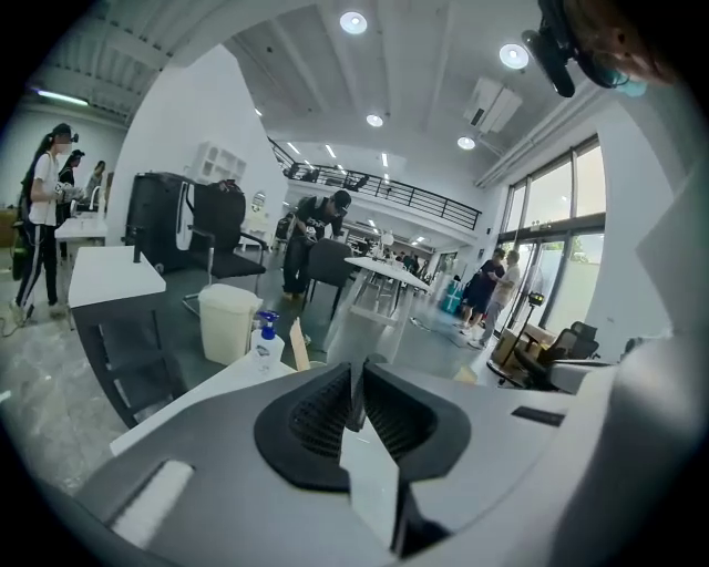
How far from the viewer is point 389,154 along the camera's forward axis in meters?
4.964

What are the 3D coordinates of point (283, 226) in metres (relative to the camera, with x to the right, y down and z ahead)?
(-2.268, -1.702, 4.752)

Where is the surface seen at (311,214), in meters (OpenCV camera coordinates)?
(-0.465, -0.699, 1.625)

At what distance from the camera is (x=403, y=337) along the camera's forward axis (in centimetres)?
189.8

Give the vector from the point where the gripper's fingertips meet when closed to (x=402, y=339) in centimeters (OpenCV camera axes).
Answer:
(52.2, 61.6, 172.6)

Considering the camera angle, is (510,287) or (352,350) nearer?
(352,350)

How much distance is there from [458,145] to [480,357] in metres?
6.112

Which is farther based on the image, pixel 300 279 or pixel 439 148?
pixel 439 148

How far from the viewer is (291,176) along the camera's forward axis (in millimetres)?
5873

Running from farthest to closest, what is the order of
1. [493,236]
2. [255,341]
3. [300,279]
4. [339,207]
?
[493,236] → [300,279] → [339,207] → [255,341]

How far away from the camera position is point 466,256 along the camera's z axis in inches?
198.86

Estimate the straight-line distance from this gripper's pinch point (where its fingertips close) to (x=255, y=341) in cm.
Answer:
30.0

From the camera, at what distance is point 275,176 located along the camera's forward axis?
11.878ft

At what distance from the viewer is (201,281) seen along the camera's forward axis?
53.35 inches

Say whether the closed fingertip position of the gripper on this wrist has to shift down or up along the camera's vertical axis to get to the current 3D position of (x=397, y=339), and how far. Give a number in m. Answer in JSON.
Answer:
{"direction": "down", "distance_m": 0.340}

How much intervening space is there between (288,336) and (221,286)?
2.103 feet

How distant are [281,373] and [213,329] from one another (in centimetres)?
61.0

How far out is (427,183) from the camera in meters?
5.038

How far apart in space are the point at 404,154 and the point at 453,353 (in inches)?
240.84

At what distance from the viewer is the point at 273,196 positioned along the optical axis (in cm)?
383.7

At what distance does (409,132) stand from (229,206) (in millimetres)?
6062

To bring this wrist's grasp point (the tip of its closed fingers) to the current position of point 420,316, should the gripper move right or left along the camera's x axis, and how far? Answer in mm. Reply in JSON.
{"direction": "right", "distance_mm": 1155}

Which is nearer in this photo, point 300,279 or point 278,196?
point 300,279

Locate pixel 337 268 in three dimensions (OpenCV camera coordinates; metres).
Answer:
(-0.175, -0.118, 1.484)

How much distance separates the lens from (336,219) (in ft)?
5.540

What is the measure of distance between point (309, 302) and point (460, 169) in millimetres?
6260

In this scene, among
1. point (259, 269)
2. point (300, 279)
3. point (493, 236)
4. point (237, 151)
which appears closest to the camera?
point (259, 269)
